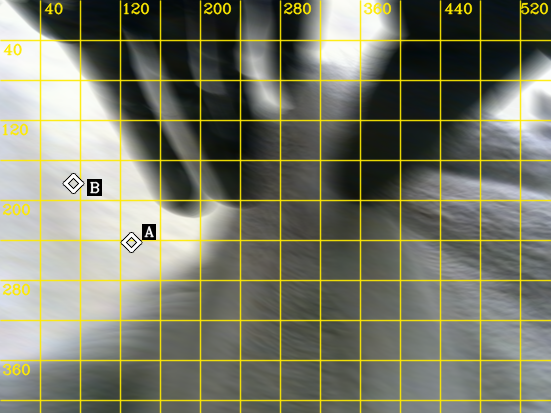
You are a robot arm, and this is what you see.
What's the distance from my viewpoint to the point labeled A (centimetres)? 57.7
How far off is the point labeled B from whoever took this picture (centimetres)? 54.3
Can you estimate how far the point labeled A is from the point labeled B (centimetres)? 13.1
